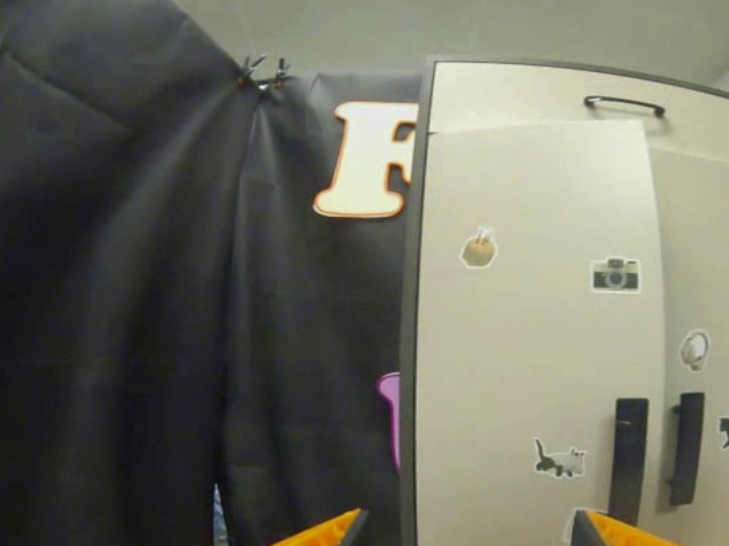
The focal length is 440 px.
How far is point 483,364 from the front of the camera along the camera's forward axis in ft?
1.27

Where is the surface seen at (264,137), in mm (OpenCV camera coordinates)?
(-242, -352, 924)

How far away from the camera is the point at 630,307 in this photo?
0.34 m

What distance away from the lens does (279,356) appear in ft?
2.57

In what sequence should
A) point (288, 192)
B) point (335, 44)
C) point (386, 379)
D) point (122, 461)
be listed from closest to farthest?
point (122, 461)
point (386, 379)
point (288, 192)
point (335, 44)

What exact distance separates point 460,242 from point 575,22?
203.5cm

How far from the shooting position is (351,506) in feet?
2.31

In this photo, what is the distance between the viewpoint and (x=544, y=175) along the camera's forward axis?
1.361 feet

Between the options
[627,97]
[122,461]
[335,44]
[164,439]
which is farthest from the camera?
[335,44]

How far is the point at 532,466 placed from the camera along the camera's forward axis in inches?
13.63

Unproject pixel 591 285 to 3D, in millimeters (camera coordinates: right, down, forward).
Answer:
(215, 10, 367)

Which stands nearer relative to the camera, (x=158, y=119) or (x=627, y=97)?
(x=627, y=97)

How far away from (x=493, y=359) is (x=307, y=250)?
1.712ft

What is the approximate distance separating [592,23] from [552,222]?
2019mm

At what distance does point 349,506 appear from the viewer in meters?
0.71

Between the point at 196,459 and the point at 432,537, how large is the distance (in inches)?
18.49

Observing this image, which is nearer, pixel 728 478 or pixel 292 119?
pixel 728 478

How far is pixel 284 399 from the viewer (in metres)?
0.76

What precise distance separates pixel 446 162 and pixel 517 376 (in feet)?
0.89

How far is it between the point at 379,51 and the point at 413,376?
224.1cm

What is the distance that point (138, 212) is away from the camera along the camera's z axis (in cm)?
61.7

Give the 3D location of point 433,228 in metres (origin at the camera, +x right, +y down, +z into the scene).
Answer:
(0.070, -0.054, 0.440)

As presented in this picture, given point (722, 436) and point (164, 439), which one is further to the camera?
point (164, 439)
